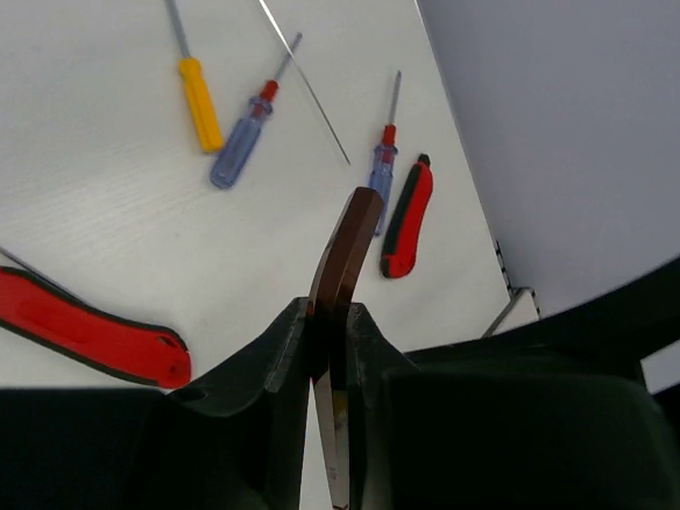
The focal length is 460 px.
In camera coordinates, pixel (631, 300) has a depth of 15.6 cm.
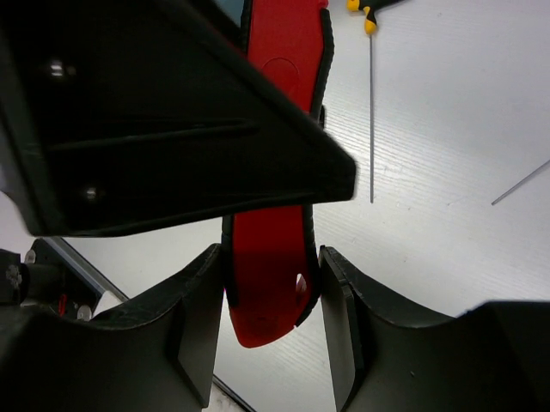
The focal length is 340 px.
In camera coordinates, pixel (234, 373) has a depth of 38.3 cm.
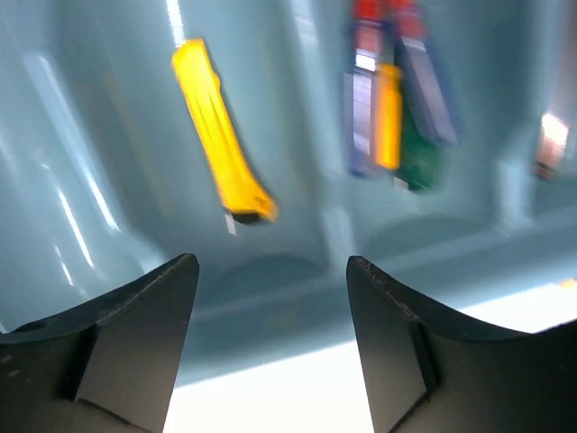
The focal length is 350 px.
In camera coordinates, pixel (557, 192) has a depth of 25.2 cm.
